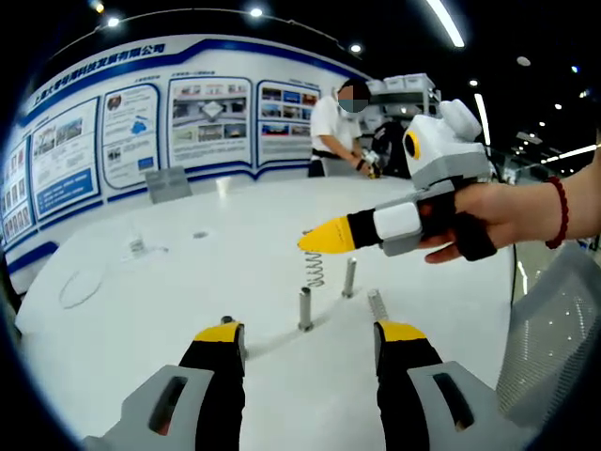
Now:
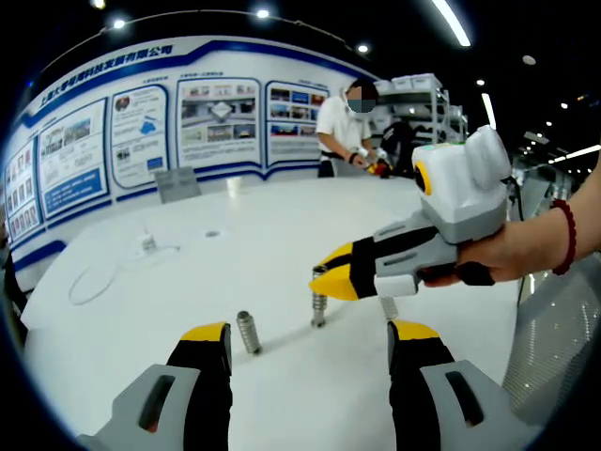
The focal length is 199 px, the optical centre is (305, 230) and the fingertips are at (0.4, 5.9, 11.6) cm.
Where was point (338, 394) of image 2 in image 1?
[325, 396]
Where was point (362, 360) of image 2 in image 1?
[350, 360]
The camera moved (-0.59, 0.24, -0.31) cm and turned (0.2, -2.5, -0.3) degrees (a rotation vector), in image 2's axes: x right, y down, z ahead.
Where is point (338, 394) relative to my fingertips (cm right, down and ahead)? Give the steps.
Same point in image 1: (325, 396)
Lens distortion: too large to triangulate
Estimated depth ≈ 13.3 cm
Right of the camera ≈ 2.9 cm
Down from the camera ≈ 14.8 cm
From the fingertips = (right, down, depth) − fingertips = (2.9, 14.8, 13.3) − (0.4, 5.9, 11.6) = (2.5, 8.9, 1.7) cm
Between the fingers? no
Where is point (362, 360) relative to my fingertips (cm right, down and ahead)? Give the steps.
Same point in image 1: (350, 360)
Lens distortion: too large to triangulate
Estimated depth ≈ 16.6 cm
Right of the camera ≈ 5.7 cm
Down from the camera ≈ 13.2 cm
From the fingertips = (right, down, depth) − fingertips = (5.7, 13.2, 16.6) − (0.4, 5.9, 11.6) = (5.3, 7.3, 5.0) cm
Between the fingers? no
